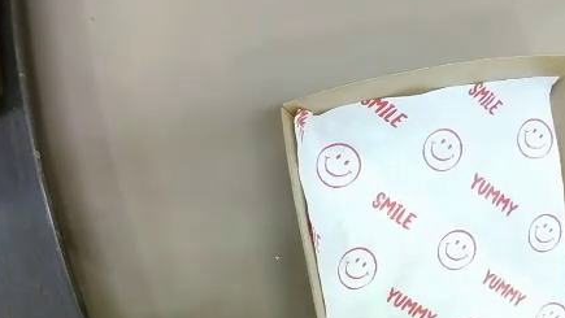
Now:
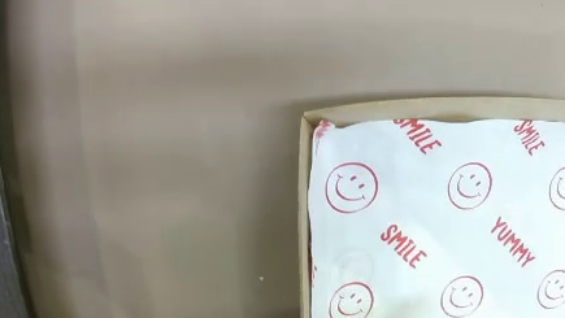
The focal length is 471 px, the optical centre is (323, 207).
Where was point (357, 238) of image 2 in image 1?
[352, 208]
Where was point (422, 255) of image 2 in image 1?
[413, 216]
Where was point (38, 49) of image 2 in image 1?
[65, 94]
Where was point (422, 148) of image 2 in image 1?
[392, 122]
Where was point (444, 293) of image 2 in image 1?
[440, 249]
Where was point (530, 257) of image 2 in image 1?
[513, 206]
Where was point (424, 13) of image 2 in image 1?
[374, 12]
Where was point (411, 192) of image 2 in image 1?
[391, 163]
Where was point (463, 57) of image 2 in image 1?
[414, 42]
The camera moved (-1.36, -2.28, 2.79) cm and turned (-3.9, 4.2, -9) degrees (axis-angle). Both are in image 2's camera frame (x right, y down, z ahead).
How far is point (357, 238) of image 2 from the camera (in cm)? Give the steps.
In image 1: (352, 208)
Lens distortion: small
Corrected for the turn = (352, 208) rotated by (3.9, -4.2, 9) degrees = (320, 178)
Parallax in y = 178 - 238 = -60 px
Pixels from centre = 178 - 207 = -29 px
Depth = (focal length * move down - pixels from centre * move ahead) / parallax = (471 * (-2.28) - (-29) * 2.79) / (-60) = (-1073.88 - (-80.91)) / (-60) = -992.97 / (-60) = 16.5 cm
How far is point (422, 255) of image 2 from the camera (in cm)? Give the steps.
In image 1: (413, 216)
Lens distortion: small
Corrected for the turn = (413, 216) rotated by (3.9, -4.2, 9) degrees = (378, 195)
Parallax in y = 195 - 255 = -60 px
Pixels from centre = 195 - 207 = -12 px
Depth = (focal length * move down - pixels from centre * move ahead) / parallax = (471 * (-2.28) - (-12) * 2.79) / (-60) = (-1073.88 - (-33.48)) / (-60) = -1040.4 / (-60) = 17.3 cm
